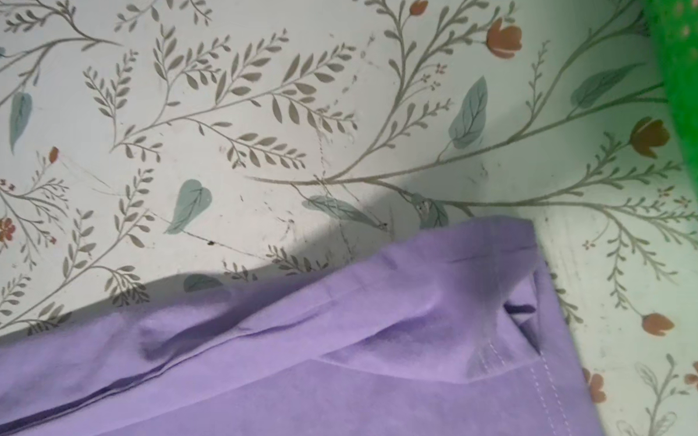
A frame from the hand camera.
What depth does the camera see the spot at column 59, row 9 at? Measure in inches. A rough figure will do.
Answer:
About 10 in from the camera.
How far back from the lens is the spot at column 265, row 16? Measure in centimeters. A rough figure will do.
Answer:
21 cm from the camera.
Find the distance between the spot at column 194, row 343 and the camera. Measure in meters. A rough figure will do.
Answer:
Depth: 0.21 m.
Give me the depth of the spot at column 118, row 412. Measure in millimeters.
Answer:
220 mm or so.
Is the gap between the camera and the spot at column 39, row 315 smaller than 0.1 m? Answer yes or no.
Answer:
No
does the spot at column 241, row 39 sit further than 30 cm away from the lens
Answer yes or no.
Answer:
No
